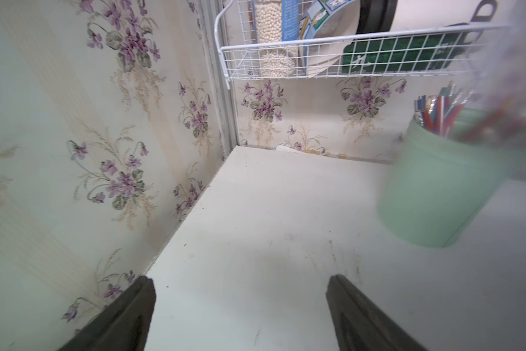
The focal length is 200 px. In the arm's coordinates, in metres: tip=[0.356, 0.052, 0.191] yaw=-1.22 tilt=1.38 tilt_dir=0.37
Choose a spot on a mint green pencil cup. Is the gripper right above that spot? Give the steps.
Mint green pencil cup: at (447, 176)
Where the gripper would land: below the image
Offset right in the image ≈ 0.224 m
Offset up in the image ≈ 0.127 m
Image right, in the arm's axes = (cos(yaw), sin(yaw)) = (cos(-1.22), sin(-1.22)) = (0.344, -0.939)
Image up, in the arm's axes = (-sin(yaw), cos(yaw)) = (0.939, 0.344)
Move = offset right × image right + offset up × image up = 0.224 × (0.344, -0.939) + 0.127 × (0.939, 0.344) = (0.196, -0.167) m
Goal = tip + move = (0.356, 0.052) + (0.196, -0.167) = (0.552, -0.115) m
Distance to move = √(0.196² + (-0.167)²) = 0.257 m
Lined up (within 0.02 m)? 0.257 ≥ 0.02, so no
